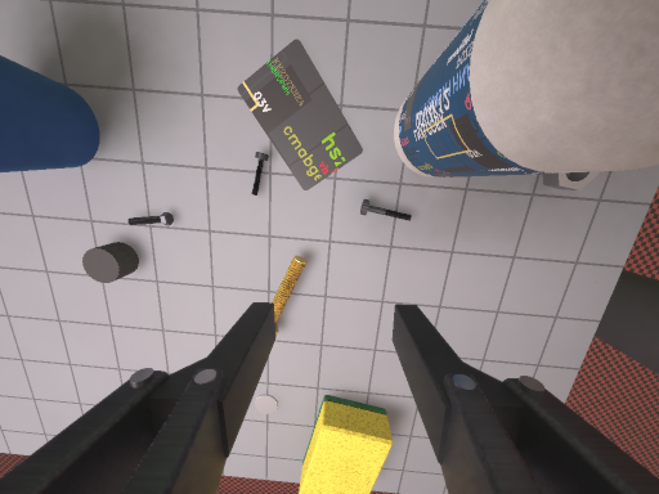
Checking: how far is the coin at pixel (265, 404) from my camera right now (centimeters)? About 24.3cm
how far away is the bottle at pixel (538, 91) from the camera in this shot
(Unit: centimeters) About 5.6cm
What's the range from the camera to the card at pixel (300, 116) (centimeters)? About 17.3cm
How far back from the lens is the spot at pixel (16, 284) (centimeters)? About 22.0cm
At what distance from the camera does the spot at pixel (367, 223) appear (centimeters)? About 19.2cm
